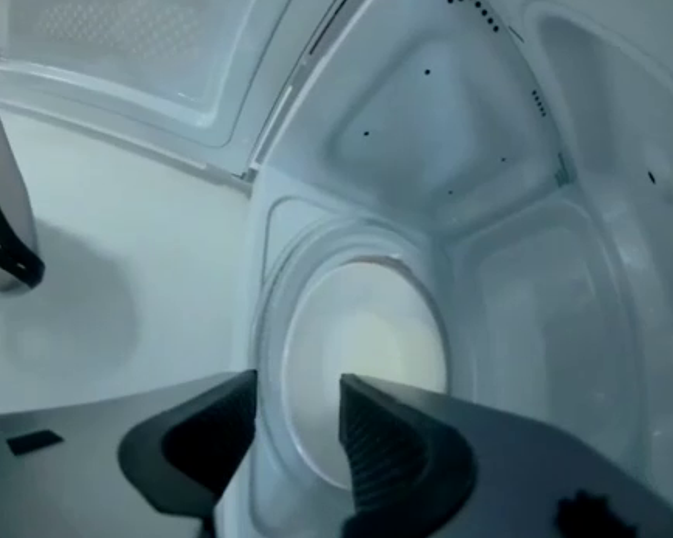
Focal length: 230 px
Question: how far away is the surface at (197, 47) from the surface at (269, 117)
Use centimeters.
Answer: 6.6 centimeters

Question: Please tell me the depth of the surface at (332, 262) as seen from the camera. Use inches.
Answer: 7.0 inches

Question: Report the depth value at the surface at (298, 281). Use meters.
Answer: 0.149 meters

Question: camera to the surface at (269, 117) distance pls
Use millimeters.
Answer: 138 millimeters

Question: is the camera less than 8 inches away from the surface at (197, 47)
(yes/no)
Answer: yes

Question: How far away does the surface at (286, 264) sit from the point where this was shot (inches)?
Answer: 5.8 inches

